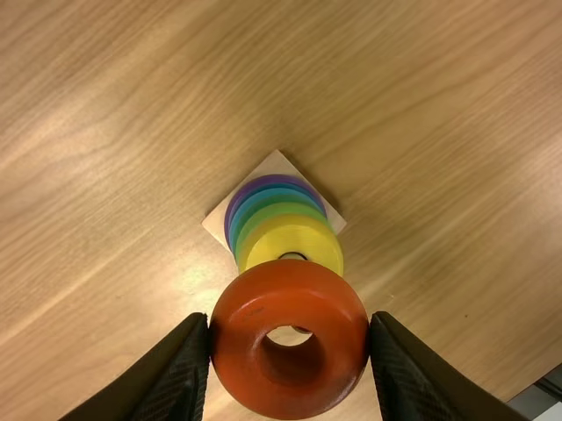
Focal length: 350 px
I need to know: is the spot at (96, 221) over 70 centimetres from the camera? no
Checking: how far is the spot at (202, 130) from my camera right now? Close to 27.7 centimetres.
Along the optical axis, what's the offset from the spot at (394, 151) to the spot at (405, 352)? Depth difference is -22.5 centimetres.
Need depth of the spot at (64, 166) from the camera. Its depth is about 27.1 centimetres.
